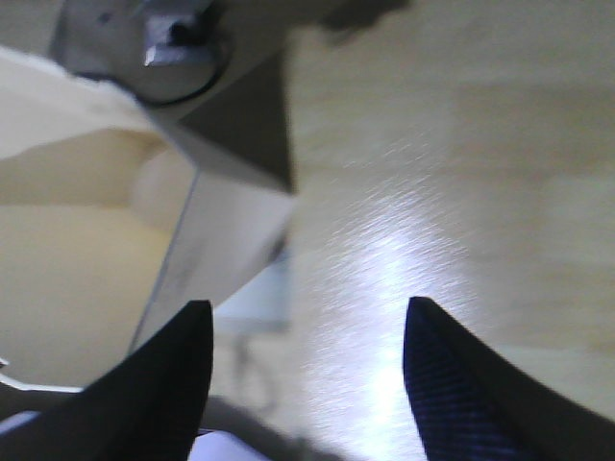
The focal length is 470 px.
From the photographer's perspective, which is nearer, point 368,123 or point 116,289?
point 116,289

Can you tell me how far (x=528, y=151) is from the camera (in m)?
0.695

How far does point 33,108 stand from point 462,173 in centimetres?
55.7

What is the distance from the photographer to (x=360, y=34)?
849 mm

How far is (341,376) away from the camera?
717 mm

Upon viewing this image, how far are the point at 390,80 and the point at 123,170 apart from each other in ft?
1.571

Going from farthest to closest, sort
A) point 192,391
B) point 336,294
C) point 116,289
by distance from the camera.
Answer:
point 336,294, point 116,289, point 192,391

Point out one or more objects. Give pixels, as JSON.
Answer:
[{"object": "bin wall", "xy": [116, 241]}]

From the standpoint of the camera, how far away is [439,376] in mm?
95

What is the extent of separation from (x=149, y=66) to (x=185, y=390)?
834 millimetres

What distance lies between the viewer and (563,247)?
703 mm

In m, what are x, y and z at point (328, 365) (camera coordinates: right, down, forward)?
(0.031, 0.230, 0.721)

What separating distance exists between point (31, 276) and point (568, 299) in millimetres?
696

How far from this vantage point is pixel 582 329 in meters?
0.675

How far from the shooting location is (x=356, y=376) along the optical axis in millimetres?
713

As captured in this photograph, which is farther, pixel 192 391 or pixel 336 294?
pixel 336 294

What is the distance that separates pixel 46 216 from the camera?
0.636 m

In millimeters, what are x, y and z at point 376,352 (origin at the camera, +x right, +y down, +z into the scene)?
(101, 207, 708)
